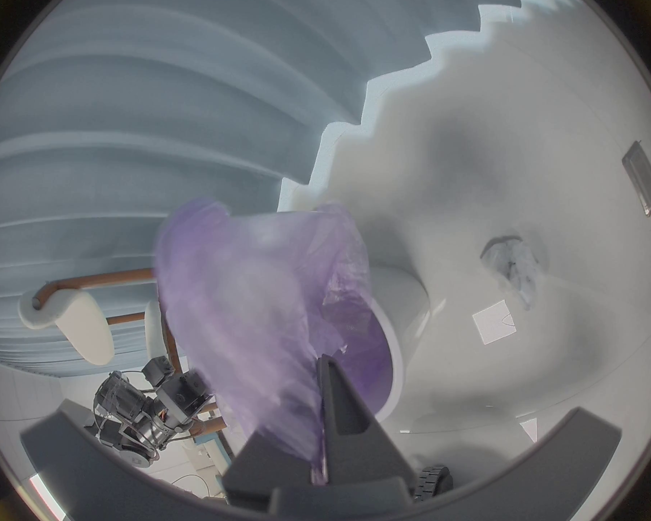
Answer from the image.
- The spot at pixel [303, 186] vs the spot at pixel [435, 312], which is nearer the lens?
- the spot at pixel [435, 312]
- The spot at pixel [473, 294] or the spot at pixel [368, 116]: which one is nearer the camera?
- the spot at pixel [473, 294]
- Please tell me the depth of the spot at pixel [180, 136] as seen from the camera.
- 24.0 cm
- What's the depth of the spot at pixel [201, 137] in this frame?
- 26.9 cm
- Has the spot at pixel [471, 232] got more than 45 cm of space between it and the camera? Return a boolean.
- false
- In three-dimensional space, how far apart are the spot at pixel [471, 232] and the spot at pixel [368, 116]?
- 37.3 cm
